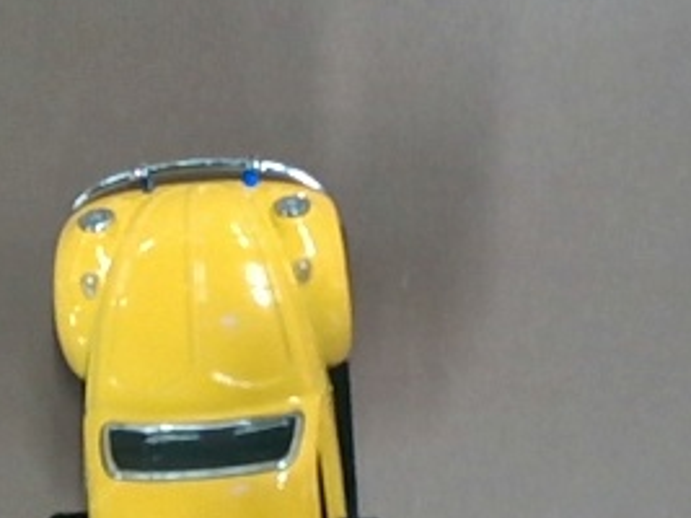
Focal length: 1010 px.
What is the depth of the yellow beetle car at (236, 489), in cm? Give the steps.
Real size: about 4.0 cm
Opposite edges: (88, 493), (352, 486)
Apparent size = sqrt((352 - 88)^2 + (493 - 486)^2) = 264 px
Distance = focal length * real size / apparent size = 1010 * 4.0 / 264 = 15.3 cm
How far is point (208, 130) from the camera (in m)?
0.18
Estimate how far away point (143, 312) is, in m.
0.14
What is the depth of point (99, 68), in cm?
17.6
